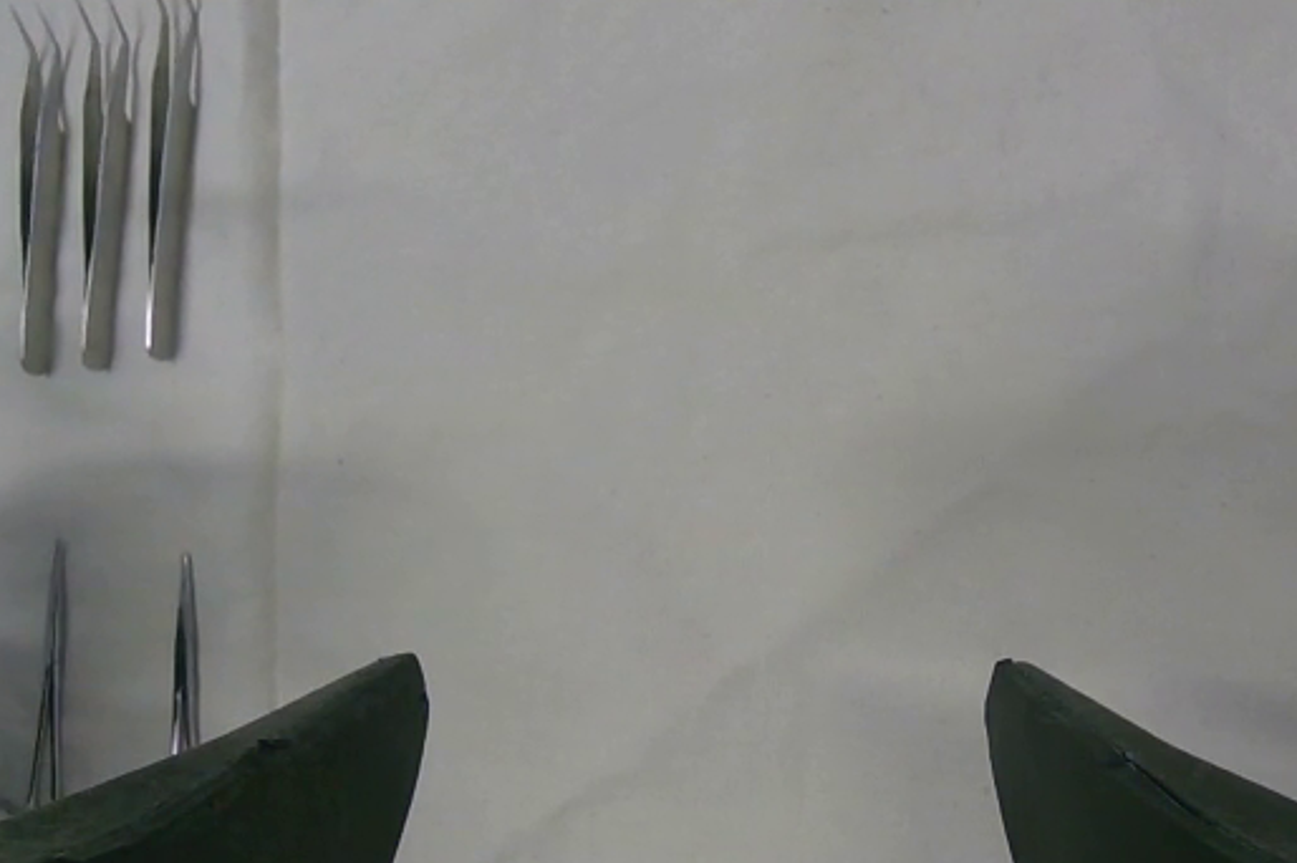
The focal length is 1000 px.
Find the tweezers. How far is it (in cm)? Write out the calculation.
Location: (46, 64)
Edge pixels: (39, 46), (46, 371)
Size in the image = √((46 - 39)² + (371 - 46)²) = 325 px
Physical size ≈ 11.0 cm
Distance = focal length · physical size / size in the image = 1000 · 11.0 / 325 = 33.8 cm
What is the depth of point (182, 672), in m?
0.326
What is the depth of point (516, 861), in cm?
29.1
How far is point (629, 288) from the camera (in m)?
0.273
